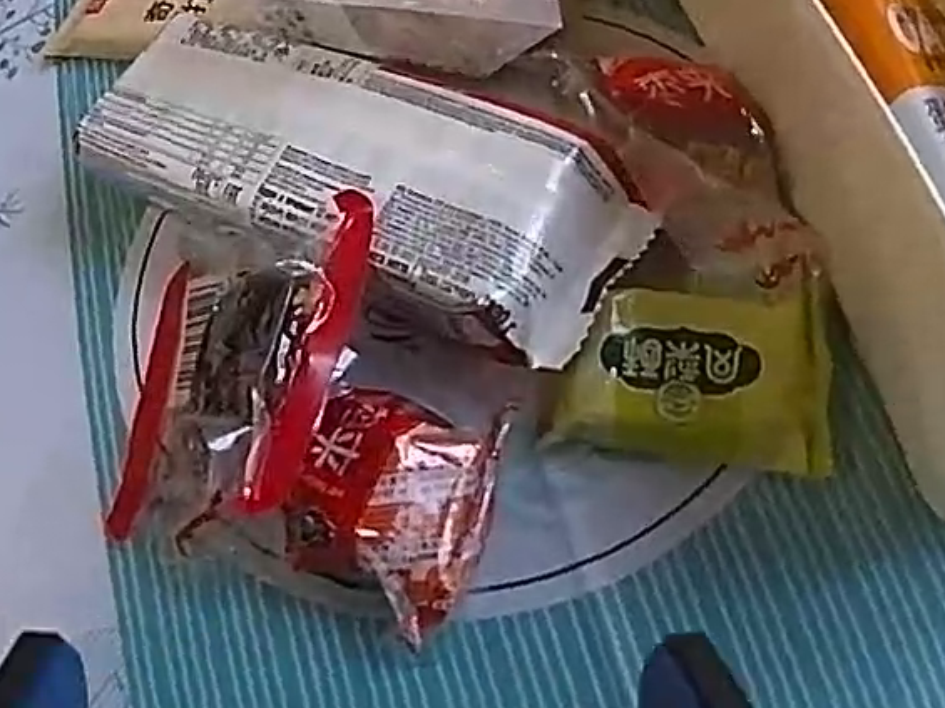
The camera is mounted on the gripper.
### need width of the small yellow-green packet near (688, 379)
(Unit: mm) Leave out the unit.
42

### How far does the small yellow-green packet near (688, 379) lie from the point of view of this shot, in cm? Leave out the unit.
23.3

